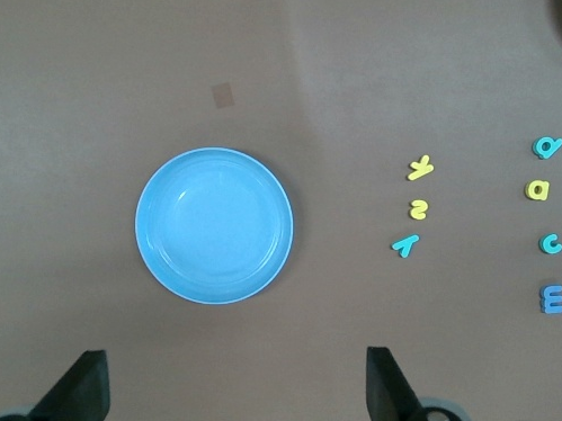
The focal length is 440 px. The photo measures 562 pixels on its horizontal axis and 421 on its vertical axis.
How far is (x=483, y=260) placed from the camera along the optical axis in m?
0.576

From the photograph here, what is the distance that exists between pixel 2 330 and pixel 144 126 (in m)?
0.340

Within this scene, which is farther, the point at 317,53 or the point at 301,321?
the point at 301,321

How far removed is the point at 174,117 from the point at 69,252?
228 millimetres

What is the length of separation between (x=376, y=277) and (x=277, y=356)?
16.8cm

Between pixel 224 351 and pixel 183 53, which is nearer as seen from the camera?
pixel 183 53

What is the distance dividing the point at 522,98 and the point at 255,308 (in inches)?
17.15

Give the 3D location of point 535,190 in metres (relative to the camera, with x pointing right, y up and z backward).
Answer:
(0.326, 0.026, -0.566)

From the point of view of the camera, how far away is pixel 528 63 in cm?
54.7

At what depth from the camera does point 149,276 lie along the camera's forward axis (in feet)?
1.892

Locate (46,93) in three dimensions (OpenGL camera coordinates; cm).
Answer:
(-30.5, 15.1, -54.8)

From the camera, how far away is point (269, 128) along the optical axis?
55.5 centimetres

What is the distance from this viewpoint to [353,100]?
0.551 m

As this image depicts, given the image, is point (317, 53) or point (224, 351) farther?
point (224, 351)

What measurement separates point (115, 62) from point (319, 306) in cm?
41.3

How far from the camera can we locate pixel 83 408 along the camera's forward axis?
0.130 m

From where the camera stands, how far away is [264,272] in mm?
563

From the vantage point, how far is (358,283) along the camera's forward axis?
579mm

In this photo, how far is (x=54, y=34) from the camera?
0.539 meters

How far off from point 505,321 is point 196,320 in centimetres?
40.6

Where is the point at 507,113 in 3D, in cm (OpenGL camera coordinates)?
(28.7, 12.4, -55.4)
